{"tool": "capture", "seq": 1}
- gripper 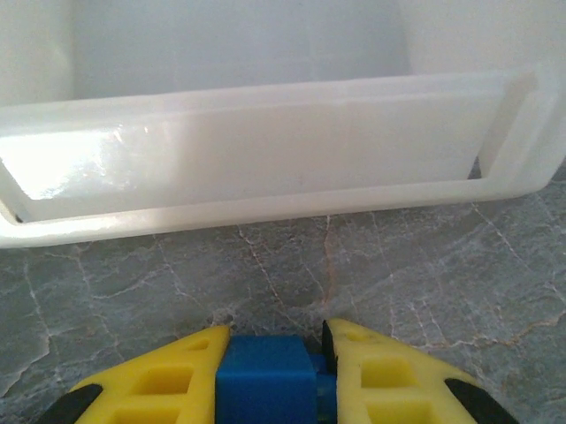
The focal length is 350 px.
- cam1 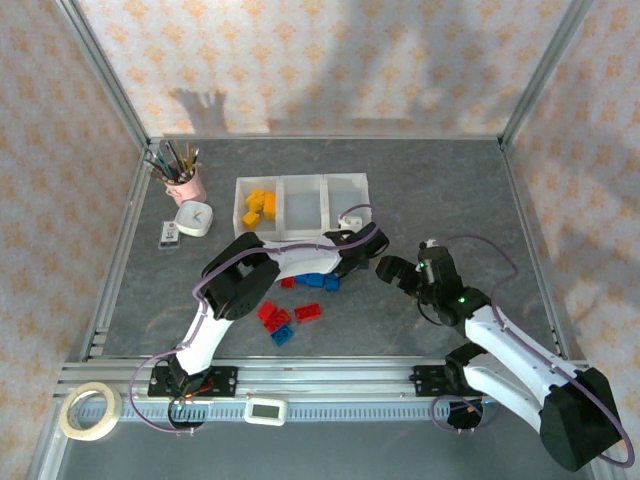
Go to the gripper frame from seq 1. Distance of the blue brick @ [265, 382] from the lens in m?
0.066 m
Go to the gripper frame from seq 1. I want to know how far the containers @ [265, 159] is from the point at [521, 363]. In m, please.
0.095 m
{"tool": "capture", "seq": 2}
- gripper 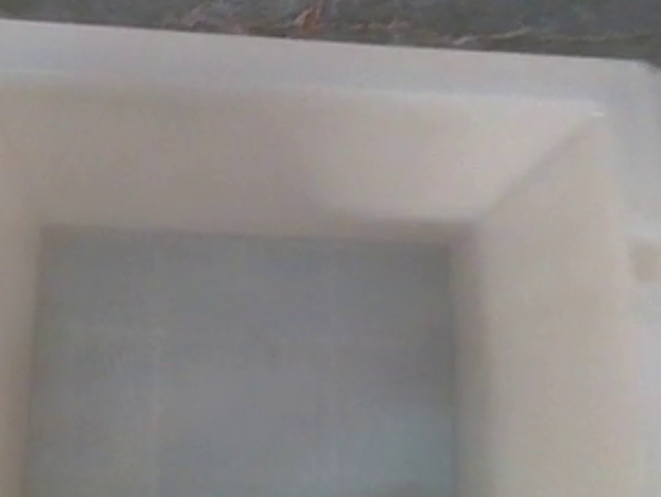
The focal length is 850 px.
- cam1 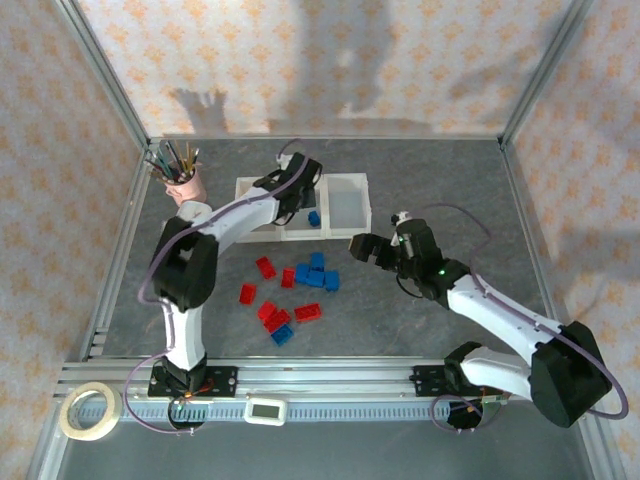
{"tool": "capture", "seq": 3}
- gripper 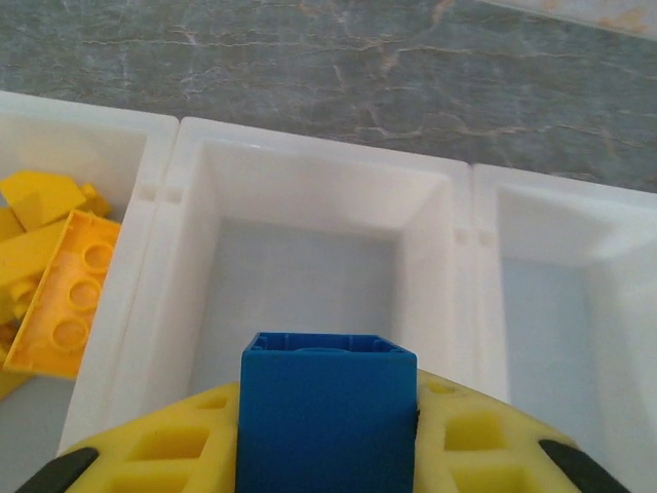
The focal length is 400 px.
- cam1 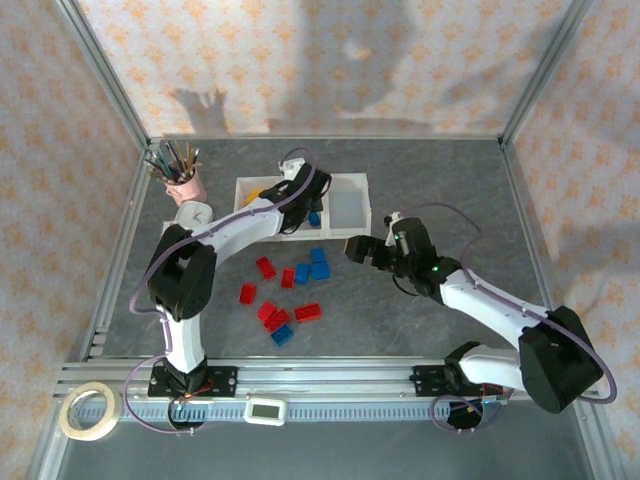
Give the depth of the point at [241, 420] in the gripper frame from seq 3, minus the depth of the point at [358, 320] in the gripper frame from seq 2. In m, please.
-0.135 m
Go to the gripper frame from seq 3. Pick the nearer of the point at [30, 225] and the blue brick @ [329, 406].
the blue brick @ [329, 406]
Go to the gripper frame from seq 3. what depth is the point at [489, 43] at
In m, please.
0.308 m
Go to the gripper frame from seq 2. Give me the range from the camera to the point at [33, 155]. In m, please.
0.151 m
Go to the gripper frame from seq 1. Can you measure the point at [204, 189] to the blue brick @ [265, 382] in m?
0.038 m
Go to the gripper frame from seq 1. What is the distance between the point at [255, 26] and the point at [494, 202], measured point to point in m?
0.090 m
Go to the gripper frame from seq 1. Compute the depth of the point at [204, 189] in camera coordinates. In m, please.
0.065 m
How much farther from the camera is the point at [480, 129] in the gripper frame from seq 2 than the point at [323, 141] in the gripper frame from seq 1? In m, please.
0.087 m
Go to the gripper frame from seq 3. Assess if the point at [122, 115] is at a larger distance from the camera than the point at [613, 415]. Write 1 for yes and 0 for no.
0
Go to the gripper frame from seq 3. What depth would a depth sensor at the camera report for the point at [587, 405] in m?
0.220 m
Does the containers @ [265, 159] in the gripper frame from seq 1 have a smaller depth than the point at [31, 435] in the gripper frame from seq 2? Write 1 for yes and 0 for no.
1
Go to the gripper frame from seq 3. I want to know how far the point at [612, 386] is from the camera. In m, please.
0.214 m
